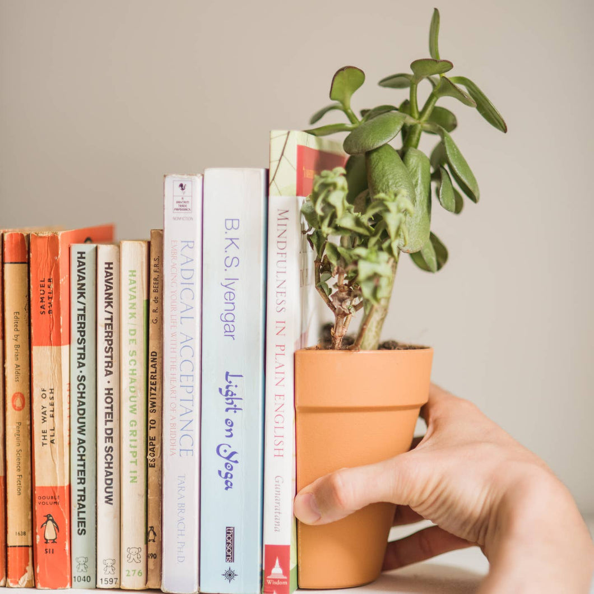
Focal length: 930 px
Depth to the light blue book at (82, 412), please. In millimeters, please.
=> The depth is 480mm.
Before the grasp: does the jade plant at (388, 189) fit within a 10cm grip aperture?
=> Yes.
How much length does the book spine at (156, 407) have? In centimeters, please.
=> It comes to about 18.1cm.
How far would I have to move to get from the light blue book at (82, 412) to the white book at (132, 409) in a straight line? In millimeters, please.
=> Looks like 28mm.
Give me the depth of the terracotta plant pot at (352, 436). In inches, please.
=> Roughly 18.6in.
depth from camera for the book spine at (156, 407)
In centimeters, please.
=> Around 47.6cm.
